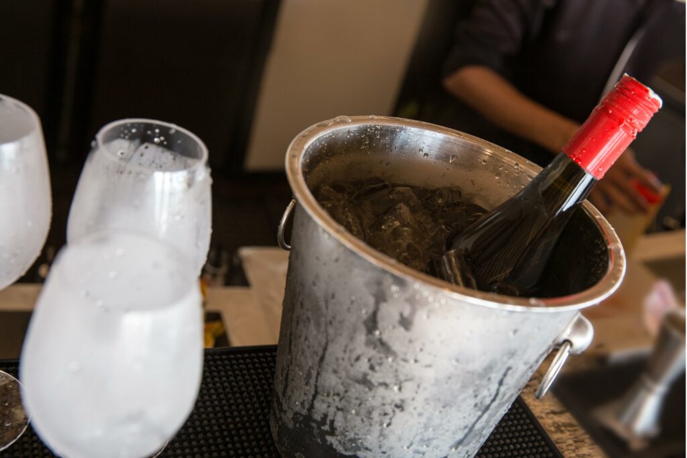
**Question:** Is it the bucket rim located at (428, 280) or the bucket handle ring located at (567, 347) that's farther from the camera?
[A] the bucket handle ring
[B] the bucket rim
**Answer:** [A] the bucket handle ring

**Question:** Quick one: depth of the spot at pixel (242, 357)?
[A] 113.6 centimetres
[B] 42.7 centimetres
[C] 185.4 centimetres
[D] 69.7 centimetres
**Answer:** [D] 69.7 centimetres

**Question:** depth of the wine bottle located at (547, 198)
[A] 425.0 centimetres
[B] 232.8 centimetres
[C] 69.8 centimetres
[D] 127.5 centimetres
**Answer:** [C] 69.8 centimetres

